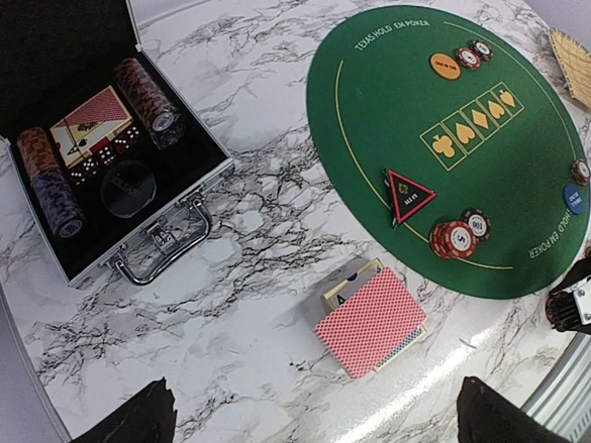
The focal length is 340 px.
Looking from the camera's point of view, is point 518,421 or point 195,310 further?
point 195,310

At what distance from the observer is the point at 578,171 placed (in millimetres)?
403

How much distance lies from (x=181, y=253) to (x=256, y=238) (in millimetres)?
75

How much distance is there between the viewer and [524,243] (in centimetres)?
36.6

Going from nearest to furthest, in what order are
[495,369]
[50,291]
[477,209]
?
1. [50,291]
2. [495,369]
3. [477,209]

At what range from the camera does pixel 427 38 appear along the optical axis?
1.488 ft

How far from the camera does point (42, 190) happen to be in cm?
28.2

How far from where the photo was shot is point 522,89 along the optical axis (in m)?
0.453

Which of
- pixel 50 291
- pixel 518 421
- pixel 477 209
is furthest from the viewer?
pixel 477 209

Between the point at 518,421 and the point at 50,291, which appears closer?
the point at 518,421

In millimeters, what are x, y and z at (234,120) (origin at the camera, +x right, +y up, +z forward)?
(-69, 115, 373)

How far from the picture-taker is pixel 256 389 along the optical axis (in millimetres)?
293

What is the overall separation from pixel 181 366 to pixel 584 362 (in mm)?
520

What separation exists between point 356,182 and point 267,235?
11.2 centimetres

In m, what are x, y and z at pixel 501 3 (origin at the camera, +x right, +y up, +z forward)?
(0.442, 0.480, 0.542)

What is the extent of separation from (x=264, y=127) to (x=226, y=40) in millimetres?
153

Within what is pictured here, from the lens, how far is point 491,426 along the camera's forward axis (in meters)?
0.066

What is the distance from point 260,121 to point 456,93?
0.280 meters

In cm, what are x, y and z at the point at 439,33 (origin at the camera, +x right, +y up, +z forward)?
(23.1, 30.8, 46.3)

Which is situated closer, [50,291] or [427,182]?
[50,291]

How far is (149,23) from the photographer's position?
410mm

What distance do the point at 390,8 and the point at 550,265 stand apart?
45.9 cm

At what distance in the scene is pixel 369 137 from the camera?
0.382 meters
